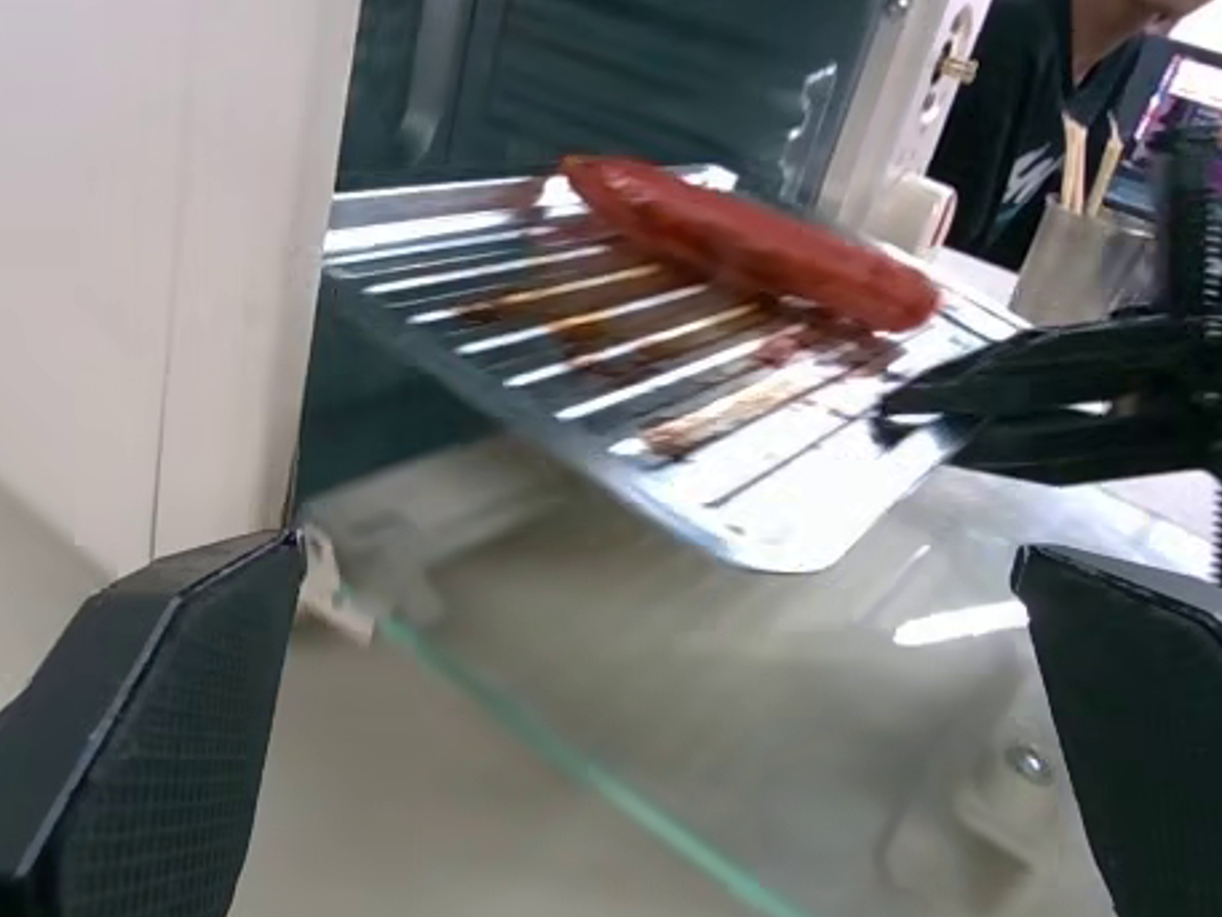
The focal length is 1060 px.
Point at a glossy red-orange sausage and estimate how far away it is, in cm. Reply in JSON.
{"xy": [752, 247], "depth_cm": 29.3}
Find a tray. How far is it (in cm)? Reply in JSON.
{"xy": [715, 407], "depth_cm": 22.5}
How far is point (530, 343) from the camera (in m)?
0.226
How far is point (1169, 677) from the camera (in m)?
0.077
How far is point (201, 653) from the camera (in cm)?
7.6
